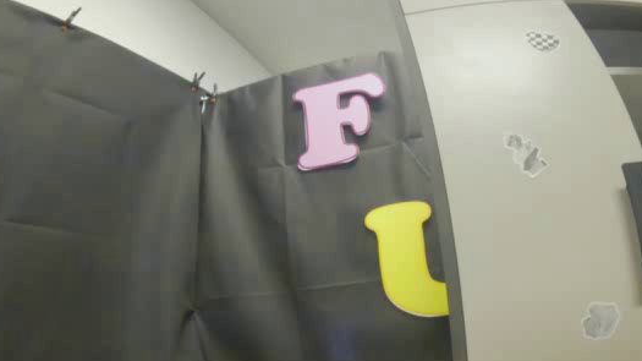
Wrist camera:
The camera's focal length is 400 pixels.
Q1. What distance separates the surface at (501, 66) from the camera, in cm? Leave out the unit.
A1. 49.2

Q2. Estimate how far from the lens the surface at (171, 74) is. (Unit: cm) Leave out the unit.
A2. 135.5

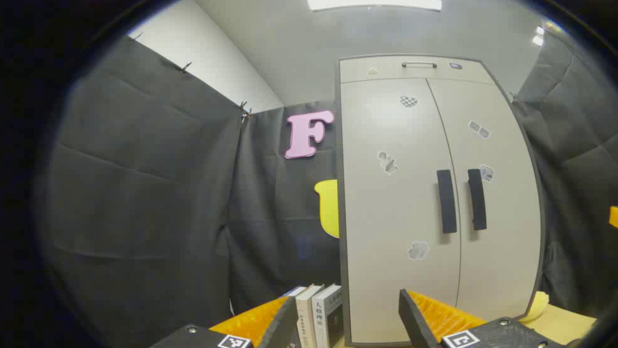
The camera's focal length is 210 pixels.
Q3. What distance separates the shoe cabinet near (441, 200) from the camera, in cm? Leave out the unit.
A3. 36.3

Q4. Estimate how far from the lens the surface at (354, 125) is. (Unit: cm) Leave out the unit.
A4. 53.6

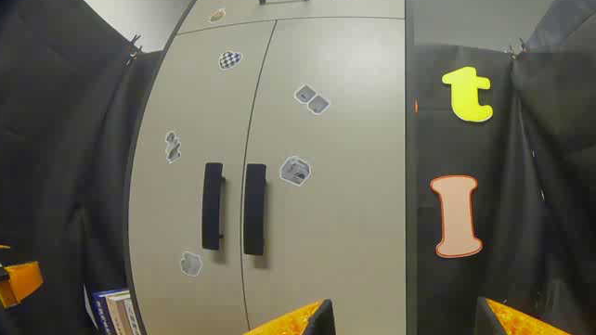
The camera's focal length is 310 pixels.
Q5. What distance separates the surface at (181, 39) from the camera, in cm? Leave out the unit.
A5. 63.0

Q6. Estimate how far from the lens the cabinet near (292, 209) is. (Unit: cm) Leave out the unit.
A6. 45.8

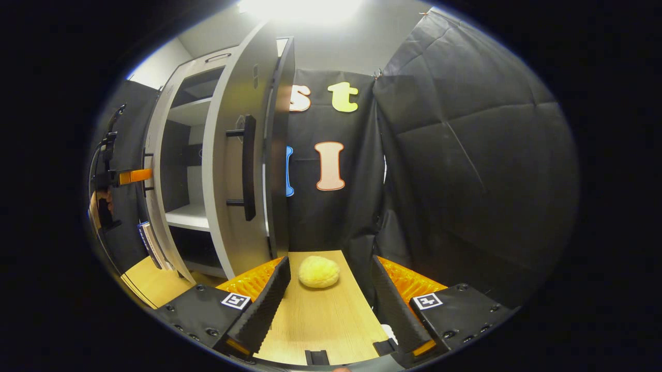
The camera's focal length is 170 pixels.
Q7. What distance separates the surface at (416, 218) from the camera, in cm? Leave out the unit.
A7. 19.7

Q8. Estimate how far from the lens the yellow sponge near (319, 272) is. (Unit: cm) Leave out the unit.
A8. 17.0

